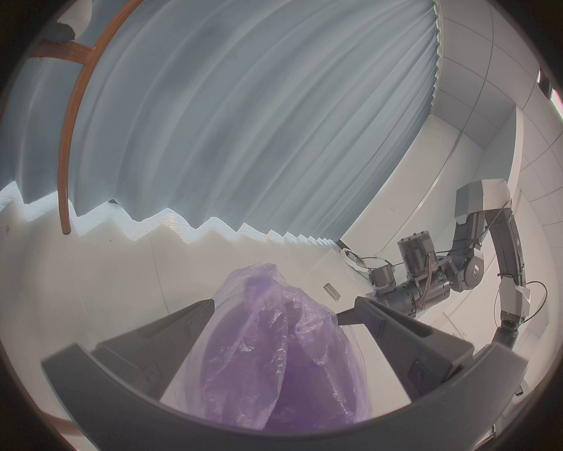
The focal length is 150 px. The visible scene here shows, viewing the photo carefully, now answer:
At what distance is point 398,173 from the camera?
1.79m

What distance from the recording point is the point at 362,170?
1.15 m

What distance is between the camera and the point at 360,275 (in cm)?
162.8

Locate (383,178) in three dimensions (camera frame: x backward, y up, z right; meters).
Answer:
(-1.679, 0.602, 1.307)

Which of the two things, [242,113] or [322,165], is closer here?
[242,113]

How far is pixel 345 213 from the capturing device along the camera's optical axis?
1580 mm

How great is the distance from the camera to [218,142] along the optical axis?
16.81 inches

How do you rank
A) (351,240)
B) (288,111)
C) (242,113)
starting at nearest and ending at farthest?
(242,113)
(288,111)
(351,240)

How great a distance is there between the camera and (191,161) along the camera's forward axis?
1.289 feet

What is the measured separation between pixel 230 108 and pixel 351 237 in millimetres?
2231

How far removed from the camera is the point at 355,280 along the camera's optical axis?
133.2 centimetres

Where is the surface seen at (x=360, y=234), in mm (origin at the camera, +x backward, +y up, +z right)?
(-2104, -130, 1171)

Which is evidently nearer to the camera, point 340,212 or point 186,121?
point 186,121

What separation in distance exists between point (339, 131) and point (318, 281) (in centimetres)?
83.6

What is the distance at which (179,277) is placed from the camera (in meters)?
0.35

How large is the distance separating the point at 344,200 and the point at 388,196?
3.713 ft

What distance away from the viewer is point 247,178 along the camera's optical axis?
0.60m

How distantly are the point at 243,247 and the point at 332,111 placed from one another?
753mm

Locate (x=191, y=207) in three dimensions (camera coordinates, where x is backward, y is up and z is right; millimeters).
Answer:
(-502, 64, -327)

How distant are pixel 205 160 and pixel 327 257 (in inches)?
47.64

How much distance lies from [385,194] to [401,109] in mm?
1281

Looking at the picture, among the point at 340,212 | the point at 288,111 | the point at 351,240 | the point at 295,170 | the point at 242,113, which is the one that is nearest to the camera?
the point at 242,113
